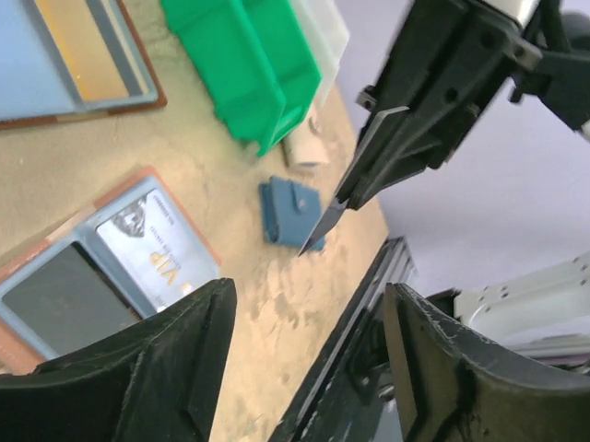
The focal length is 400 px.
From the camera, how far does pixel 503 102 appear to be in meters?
0.642

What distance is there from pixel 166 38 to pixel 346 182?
0.866 feet

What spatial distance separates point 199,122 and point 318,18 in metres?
0.248

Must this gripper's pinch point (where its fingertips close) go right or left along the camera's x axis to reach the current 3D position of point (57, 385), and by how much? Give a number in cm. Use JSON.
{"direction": "left", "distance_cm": 3.8}

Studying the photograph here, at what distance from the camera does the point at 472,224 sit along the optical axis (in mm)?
742

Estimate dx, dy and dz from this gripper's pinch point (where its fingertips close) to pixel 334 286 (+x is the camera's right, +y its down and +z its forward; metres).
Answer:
(0.050, 0.066, 0.397)

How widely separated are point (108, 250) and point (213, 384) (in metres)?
0.175

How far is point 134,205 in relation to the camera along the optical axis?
0.938ft

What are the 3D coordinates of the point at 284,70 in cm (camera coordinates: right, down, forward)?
(-1.1, -17.7, 47.0)

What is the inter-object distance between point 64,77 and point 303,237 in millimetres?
279

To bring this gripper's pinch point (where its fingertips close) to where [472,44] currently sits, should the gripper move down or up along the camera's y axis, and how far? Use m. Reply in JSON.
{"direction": "up", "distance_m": 0.120}

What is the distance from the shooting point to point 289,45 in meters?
0.456

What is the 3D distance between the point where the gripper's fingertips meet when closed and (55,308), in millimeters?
168

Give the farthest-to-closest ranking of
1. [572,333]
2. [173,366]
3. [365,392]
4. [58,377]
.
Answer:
[572,333] > [365,392] > [173,366] > [58,377]

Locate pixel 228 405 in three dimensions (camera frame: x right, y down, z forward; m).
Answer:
(-0.056, 0.158, 0.342)

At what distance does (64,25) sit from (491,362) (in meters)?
0.325

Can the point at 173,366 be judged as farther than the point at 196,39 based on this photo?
No

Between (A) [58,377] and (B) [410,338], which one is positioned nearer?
(A) [58,377]

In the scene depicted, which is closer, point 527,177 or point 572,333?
point 527,177

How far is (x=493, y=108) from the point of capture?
2.140 ft

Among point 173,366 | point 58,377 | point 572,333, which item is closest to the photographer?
point 58,377

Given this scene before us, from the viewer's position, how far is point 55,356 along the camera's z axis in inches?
9.09

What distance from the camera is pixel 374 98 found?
280mm

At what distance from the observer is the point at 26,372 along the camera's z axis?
0.731ft

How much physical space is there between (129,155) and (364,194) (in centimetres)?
19.7

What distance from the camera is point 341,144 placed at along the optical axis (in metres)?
0.688

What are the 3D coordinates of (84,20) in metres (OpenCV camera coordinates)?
(-0.148, -0.141, 0.292)
